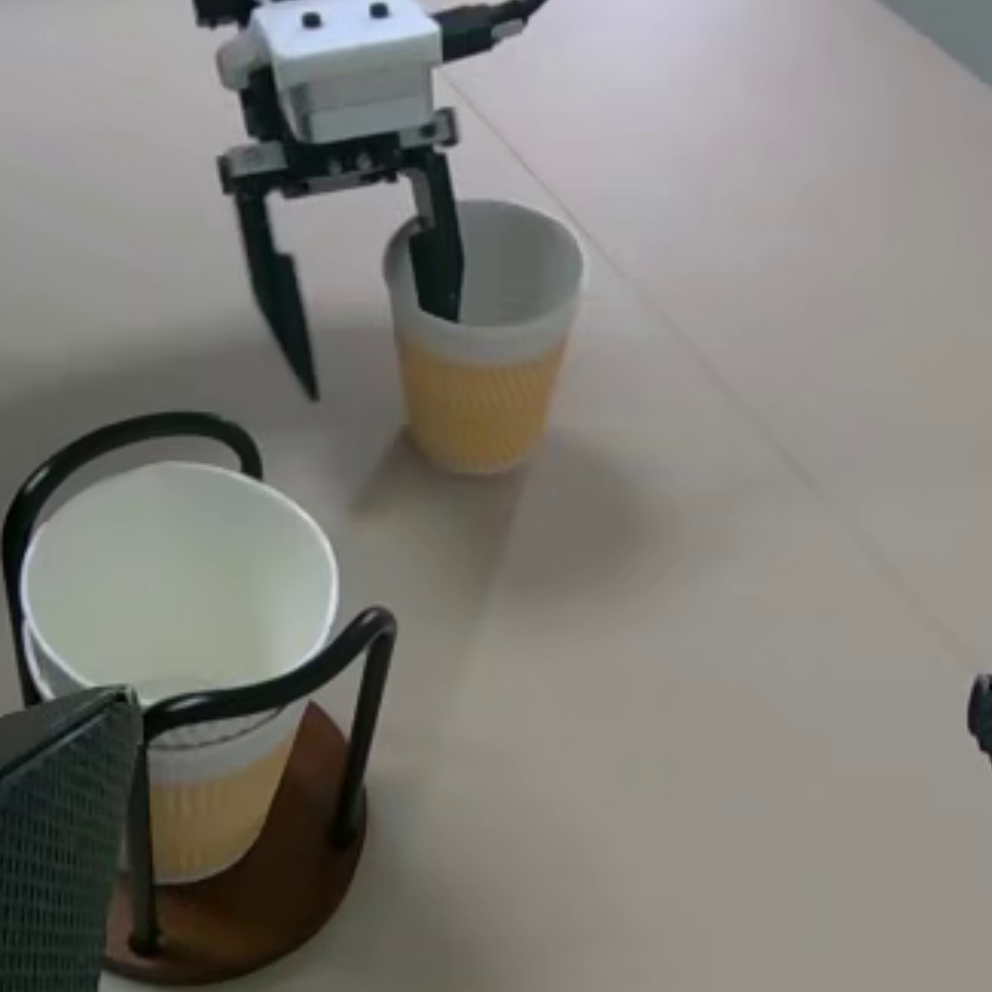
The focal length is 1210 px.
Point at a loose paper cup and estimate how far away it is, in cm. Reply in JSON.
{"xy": [483, 355], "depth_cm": 43.0}
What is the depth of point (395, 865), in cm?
37.0
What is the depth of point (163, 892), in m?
0.341
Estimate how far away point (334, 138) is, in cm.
38.0
